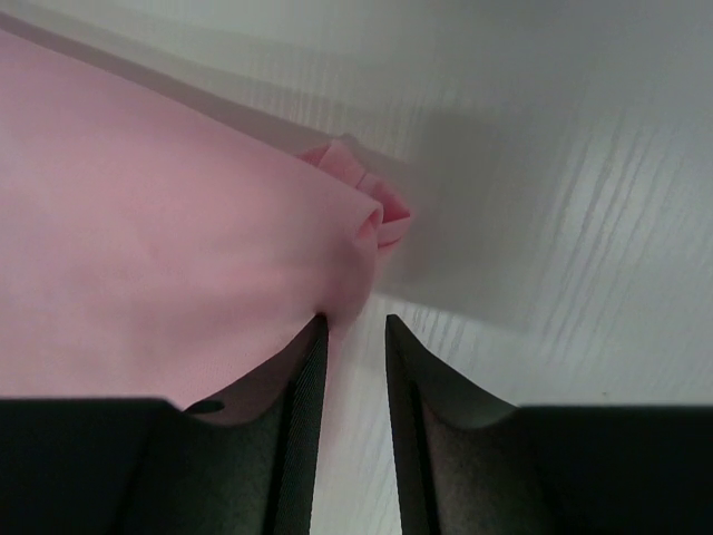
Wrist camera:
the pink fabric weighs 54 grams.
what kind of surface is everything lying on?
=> a pale, wood-grained surface
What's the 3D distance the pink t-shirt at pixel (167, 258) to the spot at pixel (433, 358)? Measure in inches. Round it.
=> About 5 inches
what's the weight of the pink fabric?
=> 54 grams
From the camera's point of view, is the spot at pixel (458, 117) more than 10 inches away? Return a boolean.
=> False
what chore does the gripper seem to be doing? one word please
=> folding
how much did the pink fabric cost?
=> can't tell from the photo
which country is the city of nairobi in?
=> kenya
